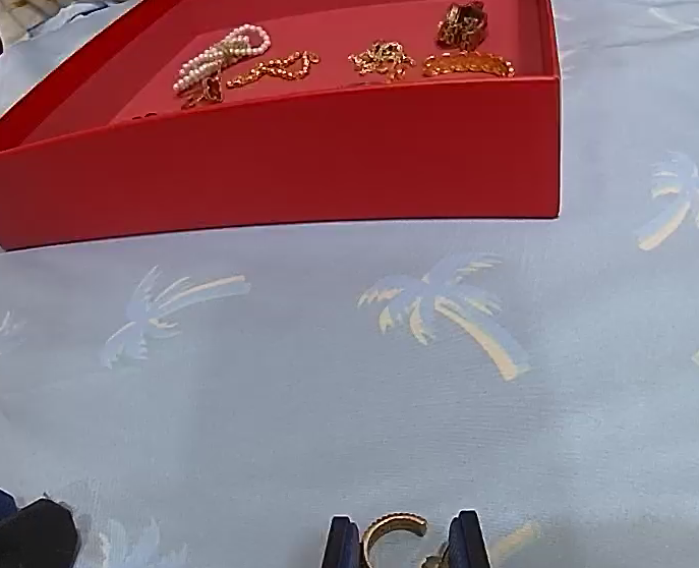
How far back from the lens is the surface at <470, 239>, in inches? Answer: 7.6 inches
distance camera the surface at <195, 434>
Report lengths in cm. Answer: 15.7 centimeters
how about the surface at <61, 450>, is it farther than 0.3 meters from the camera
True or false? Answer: False
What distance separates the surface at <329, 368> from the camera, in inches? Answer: 6.5 inches
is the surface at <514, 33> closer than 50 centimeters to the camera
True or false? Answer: True
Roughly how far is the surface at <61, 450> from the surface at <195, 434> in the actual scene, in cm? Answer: 4.4 centimeters
